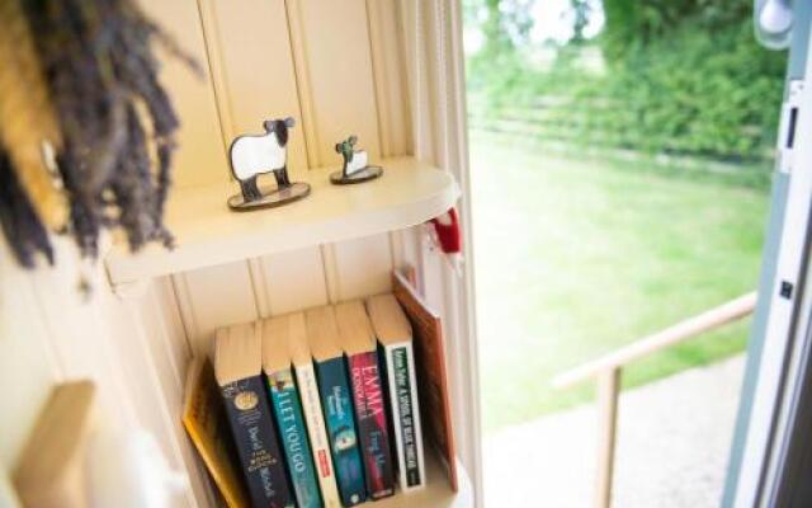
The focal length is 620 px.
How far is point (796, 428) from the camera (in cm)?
107.4
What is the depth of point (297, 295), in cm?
78.9
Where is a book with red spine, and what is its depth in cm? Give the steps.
Position in the image: (368, 398)
Edge pixels: (353, 301), (383, 497)
Apparent span = sqrt((383 - 353)^2 + (497 - 301)^2) = 198 px
True span ≈ 22.8 cm
Distance from the camera = focal length * true span / apparent span = 620 * 22.8 / 198 = 71.4 cm
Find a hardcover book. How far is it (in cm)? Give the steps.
Position in the image: (430, 374)
Edge pixels: (402, 274), (456, 490)
Apparent span = sqrt((456 - 402)^2 + (490 - 274)^2) = 223 px
True span ≈ 26.2 cm
Distance from the camera = focal length * true span / apparent span = 620 * 26.2 / 223 = 72.8 cm
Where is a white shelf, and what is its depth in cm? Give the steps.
Position in the image: (288, 221)
Edge pixels: (105, 259), (456, 183)
Apparent span = sqrt((456 - 105)^2 + (259 - 183)^2) = 359 px
True span ≈ 33.6 cm
Distance from the camera = focal length * true span / apparent span = 620 * 33.6 / 359 = 58.0 cm
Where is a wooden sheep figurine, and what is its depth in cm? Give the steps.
Position in the image: (261, 163)
Edge pixels: (248, 206), (275, 120)
Apparent span = sqrt((275 - 248)^2 + (206 - 120)^2) = 90 px
True span ≈ 8.9 cm
Distance from the camera = focal length * true span / apparent span = 620 * 8.9 / 90 = 61.3 cm
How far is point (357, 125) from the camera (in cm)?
75.4
